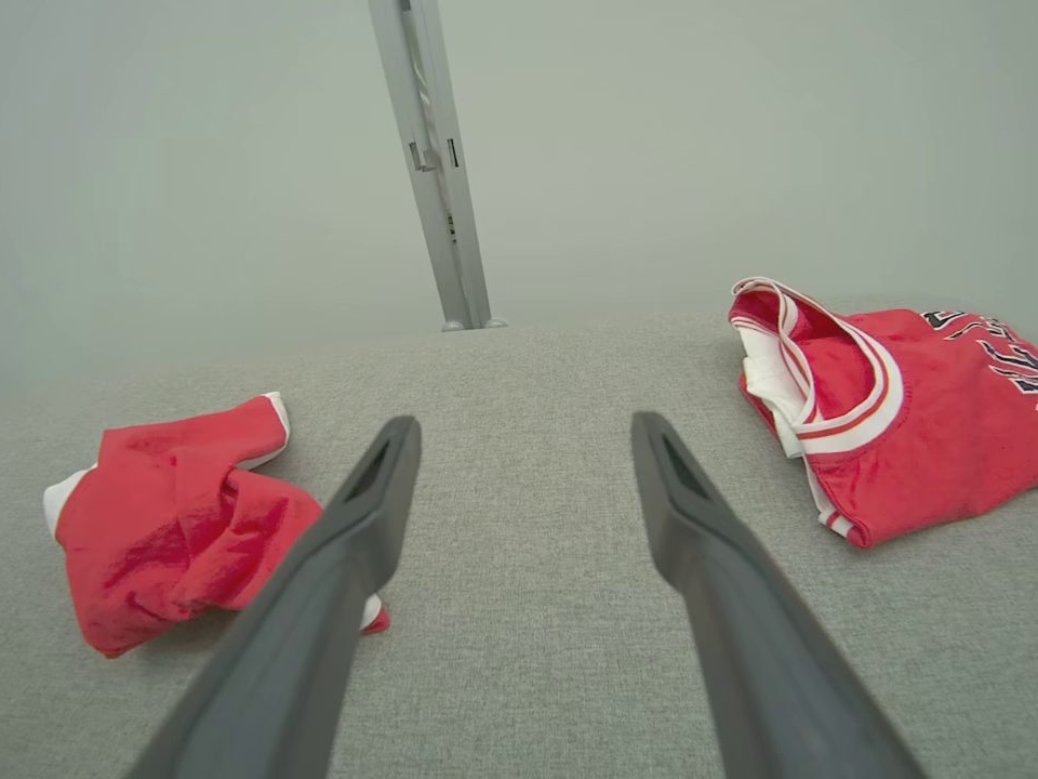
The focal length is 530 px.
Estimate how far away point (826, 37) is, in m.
0.583
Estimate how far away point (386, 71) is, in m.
0.660
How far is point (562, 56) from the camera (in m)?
0.623
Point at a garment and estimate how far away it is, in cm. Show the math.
Location: (176, 528)
Endpoints: (66, 559), (284, 482)
Size in the image = √((284 − 66)² + (559 − 482)²) = 231 px
Real size ≈ 10.3 cm
Depth = focal length × real size ÷ size in the image = 530 × 10.3 ÷ 231 = 23.6 cm
